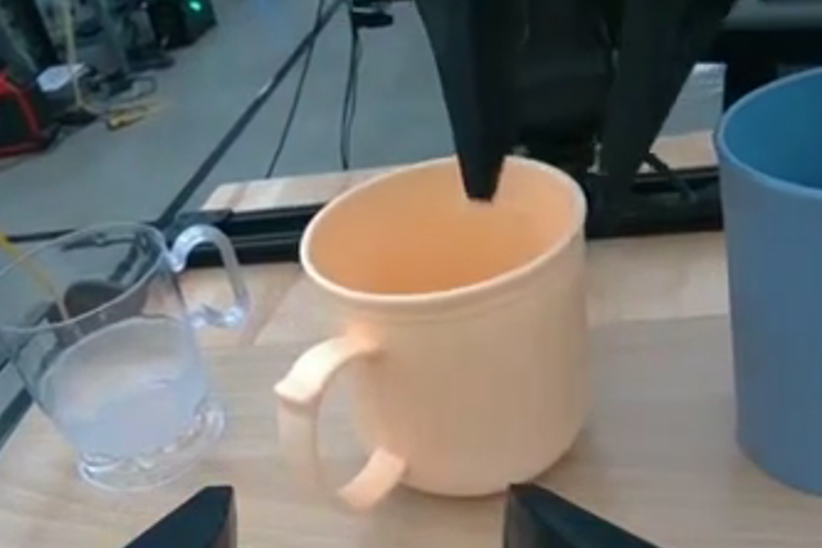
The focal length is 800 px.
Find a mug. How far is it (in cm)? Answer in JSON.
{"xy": [455, 319], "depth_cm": 21.4}
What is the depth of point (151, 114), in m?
3.873
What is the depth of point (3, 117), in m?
3.763
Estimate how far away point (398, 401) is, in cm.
23.8
